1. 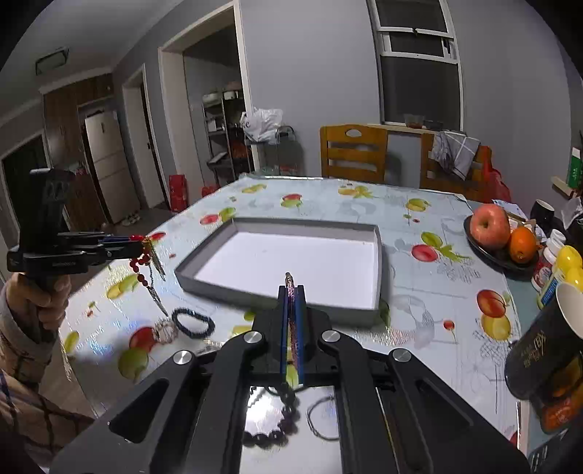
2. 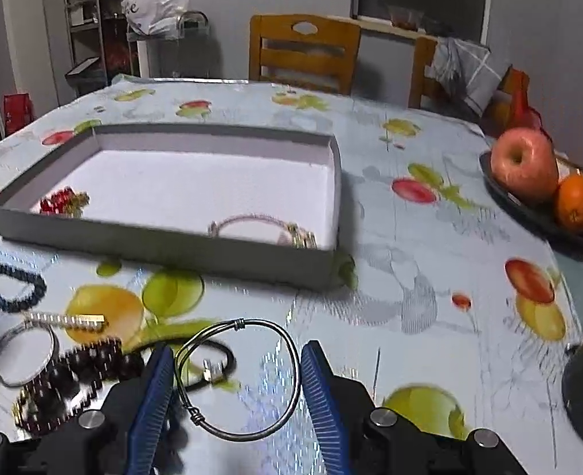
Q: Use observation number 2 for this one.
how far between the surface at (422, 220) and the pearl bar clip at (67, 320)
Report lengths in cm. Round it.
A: 31 cm.
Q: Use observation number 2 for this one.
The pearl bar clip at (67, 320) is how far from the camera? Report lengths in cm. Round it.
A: 18 cm.
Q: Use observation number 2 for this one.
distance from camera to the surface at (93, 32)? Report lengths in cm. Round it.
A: 203 cm.
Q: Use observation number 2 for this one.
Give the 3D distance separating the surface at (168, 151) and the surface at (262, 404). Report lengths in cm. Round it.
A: 32 cm.
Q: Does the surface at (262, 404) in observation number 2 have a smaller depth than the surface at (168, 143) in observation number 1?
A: Yes.
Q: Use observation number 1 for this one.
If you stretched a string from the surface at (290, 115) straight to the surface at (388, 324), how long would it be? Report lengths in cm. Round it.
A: 147 cm.
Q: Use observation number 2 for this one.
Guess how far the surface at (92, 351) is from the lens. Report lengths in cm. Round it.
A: 16 cm.
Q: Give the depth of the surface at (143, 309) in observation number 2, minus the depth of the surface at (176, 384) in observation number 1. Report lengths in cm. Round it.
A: 15 cm.
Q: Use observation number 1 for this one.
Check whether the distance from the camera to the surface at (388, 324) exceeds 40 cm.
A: No.
